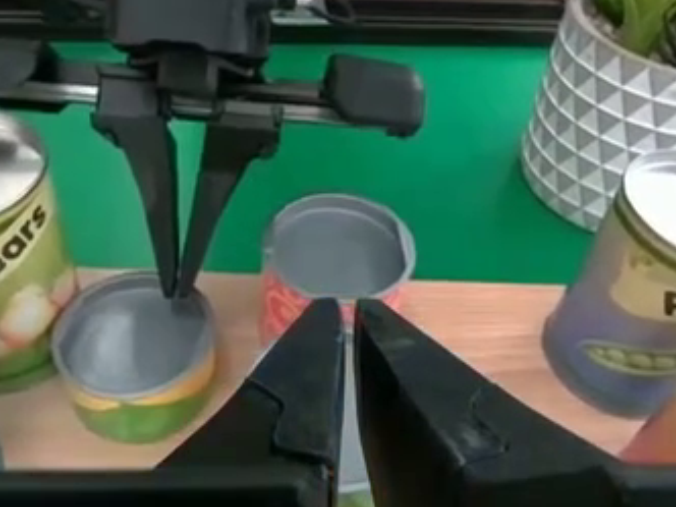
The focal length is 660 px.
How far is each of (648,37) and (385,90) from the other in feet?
0.672

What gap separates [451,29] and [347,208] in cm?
36.4

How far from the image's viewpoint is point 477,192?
1.528ft

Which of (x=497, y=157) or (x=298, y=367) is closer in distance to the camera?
(x=298, y=367)

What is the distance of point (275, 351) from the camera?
3.32 inches

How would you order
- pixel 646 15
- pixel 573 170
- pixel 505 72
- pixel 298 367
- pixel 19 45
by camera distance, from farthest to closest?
pixel 505 72 > pixel 573 170 > pixel 646 15 > pixel 19 45 > pixel 298 367

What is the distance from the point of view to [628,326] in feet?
0.872

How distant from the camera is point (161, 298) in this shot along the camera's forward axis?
28.3 centimetres

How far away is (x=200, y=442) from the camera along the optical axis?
0.062 metres

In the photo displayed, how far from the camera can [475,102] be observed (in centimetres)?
54.2

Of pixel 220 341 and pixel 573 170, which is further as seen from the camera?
pixel 573 170

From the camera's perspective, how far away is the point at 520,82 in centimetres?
57.0

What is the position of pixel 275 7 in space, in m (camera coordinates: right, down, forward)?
(-0.020, -0.079, 0.209)

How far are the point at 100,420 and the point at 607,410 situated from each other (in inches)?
8.48

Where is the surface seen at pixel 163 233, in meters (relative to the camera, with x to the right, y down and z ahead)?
(-0.070, -0.008, 0.263)

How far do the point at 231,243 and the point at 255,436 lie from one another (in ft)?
1.147

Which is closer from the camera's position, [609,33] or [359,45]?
[609,33]

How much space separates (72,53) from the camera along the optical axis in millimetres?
537

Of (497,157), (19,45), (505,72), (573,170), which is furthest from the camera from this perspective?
(505,72)

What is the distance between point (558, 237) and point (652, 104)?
104 mm

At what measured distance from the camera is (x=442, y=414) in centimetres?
6.9

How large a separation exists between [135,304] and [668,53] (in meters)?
0.317

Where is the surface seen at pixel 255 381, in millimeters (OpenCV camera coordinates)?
(-9, 14, 76)
